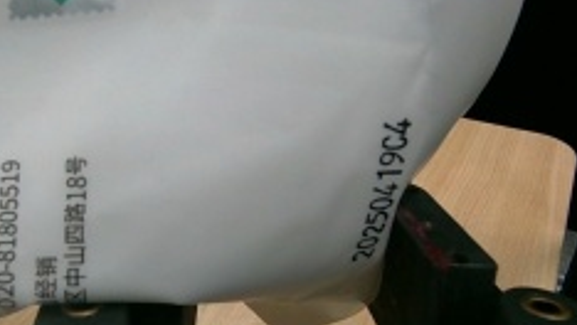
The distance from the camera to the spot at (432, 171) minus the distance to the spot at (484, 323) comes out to 26.1 centimeters.
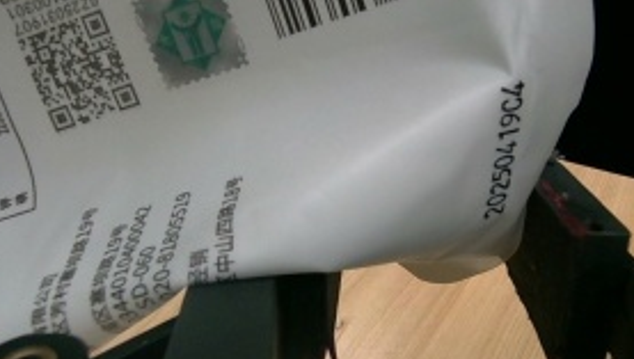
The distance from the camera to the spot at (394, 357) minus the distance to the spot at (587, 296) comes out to 16.5 centimeters.
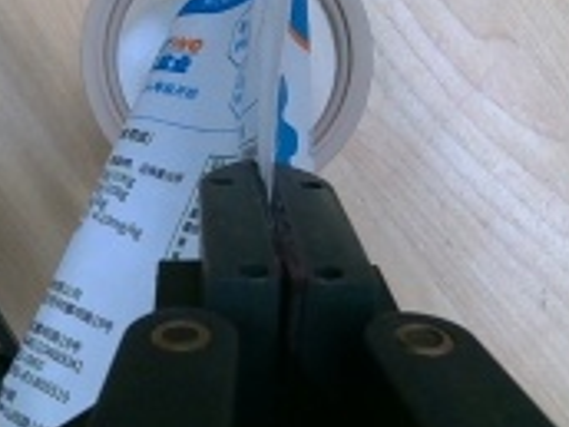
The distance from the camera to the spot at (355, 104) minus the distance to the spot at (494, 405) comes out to 13.2 centimeters.
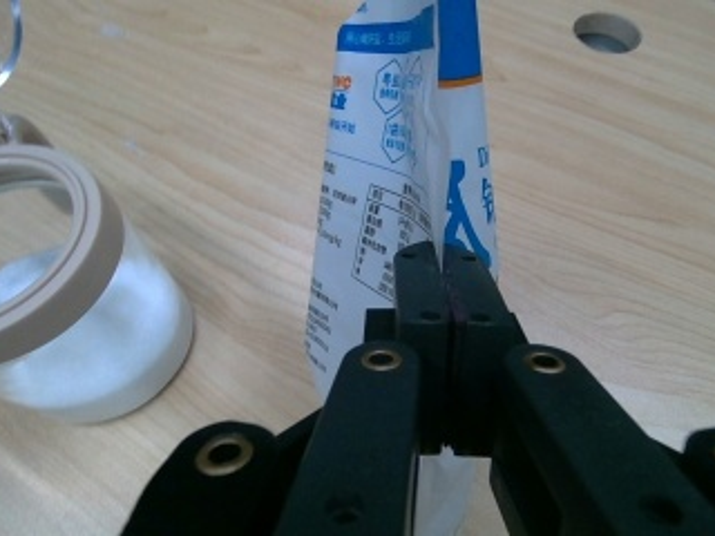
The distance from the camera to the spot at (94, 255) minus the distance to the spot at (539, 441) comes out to 10.1 centimeters.
